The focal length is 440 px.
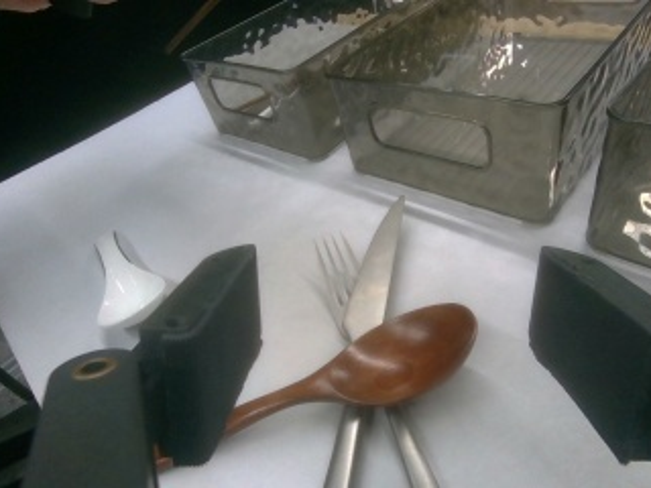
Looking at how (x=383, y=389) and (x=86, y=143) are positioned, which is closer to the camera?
(x=383, y=389)

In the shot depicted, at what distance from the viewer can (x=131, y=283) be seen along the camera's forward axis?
28.7cm

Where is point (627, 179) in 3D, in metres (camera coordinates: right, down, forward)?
(0.131, -0.028, 0.183)

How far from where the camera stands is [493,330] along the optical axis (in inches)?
8.14

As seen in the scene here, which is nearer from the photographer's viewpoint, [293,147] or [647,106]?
[647,106]

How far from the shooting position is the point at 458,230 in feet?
0.855

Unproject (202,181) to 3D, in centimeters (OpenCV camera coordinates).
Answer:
(-10.4, -5.3, 38.3)

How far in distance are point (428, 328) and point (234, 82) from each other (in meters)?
0.271

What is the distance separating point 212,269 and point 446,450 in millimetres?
135

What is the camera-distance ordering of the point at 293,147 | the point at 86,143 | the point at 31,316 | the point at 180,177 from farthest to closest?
the point at 86,143, the point at 180,177, the point at 293,147, the point at 31,316

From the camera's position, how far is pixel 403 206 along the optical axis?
291 mm

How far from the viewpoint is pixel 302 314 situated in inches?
9.70

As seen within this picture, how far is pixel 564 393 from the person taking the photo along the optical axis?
0.173 meters

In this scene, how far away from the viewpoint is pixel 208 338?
0.073 meters

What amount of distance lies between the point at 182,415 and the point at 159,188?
13.86 inches

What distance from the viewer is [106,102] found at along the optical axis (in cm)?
85.2

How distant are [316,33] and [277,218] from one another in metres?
0.283

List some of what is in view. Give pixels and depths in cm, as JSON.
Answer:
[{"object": "fork", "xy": [336, 275], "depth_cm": 26.1}, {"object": "knife", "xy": [379, 265], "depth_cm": 24.0}, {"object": "wooden spoon", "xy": [373, 367], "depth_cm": 18.1}]
